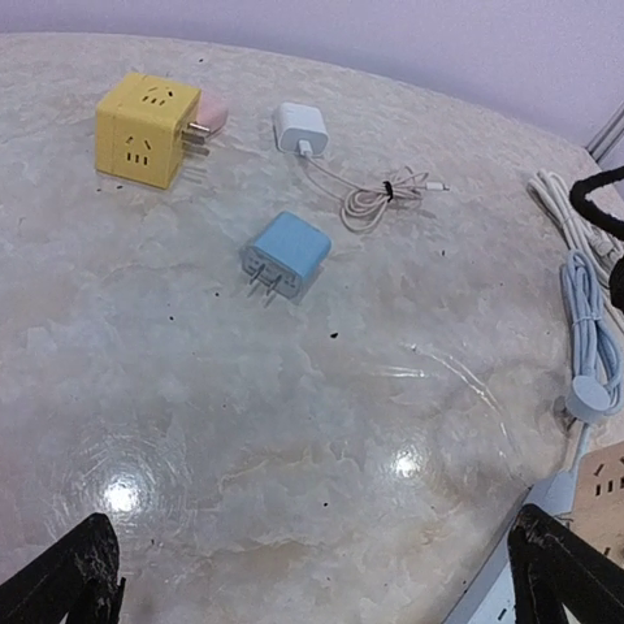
Q: In an unmirrored copy of the camera image, which side of the socket block located at <142, 117> would the small blue plug adapter located at <284, 256> appear on: right or left?
A: right
Q: If this photo were printed on clear film and viewed from the front, would the socket block located at <142, 117> be on the left or right of the small blue plug adapter located at <284, 256>?
A: left
